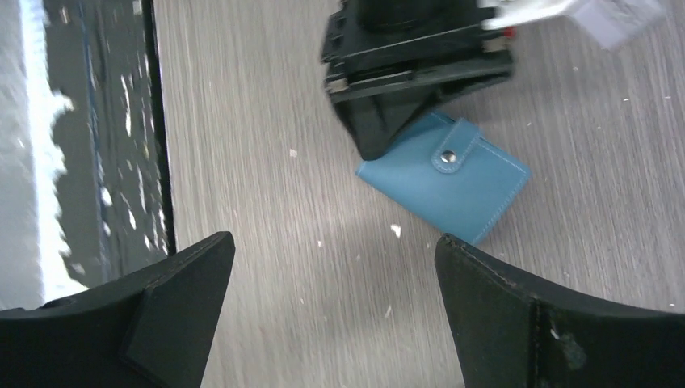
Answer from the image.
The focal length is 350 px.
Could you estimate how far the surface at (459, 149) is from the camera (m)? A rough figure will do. 0.25 m.
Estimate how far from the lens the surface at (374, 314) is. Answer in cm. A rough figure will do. 28 cm.
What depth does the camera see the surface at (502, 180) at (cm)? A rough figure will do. 25 cm.
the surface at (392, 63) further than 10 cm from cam Yes.
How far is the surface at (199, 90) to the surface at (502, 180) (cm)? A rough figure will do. 26 cm.
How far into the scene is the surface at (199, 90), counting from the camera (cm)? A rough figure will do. 31 cm.
